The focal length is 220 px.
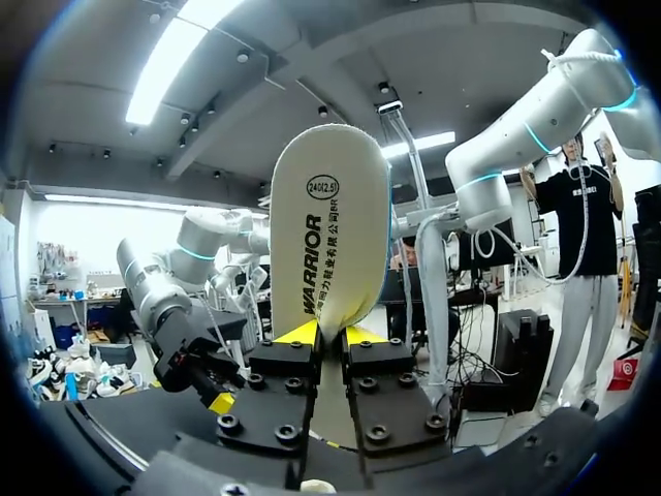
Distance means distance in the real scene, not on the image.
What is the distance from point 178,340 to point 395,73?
330.5 centimetres

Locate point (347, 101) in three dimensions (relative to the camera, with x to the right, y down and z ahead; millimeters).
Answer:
(226, -2128, 2798)

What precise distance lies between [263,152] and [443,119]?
355.6 cm

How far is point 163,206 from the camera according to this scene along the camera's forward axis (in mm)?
3575

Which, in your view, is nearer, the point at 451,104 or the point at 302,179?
the point at 302,179

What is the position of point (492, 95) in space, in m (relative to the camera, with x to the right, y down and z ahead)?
(2.676, -2.472, 2.271)

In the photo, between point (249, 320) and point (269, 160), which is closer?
point (249, 320)

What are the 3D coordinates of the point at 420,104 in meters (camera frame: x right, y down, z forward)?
(1.453, -2.272, 2.860)

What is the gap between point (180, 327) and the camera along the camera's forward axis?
214 mm

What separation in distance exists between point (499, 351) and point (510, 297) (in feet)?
9.69

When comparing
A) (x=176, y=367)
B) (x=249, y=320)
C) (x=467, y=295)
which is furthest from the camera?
(x=249, y=320)

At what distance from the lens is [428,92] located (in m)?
2.53

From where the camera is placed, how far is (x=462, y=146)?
0.37m

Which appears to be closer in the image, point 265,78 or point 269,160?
point 265,78

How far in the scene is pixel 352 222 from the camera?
0.334 ft

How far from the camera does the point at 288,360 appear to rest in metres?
0.07

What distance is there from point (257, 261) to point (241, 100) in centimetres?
201.3

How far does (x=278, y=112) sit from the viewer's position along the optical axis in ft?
9.38

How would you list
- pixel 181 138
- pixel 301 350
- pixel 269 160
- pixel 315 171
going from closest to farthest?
pixel 301 350 → pixel 315 171 → pixel 181 138 → pixel 269 160

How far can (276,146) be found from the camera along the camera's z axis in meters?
3.84

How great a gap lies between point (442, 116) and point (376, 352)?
430.8 centimetres

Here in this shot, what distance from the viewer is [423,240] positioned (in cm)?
85.1

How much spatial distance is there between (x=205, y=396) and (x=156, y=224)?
4923mm
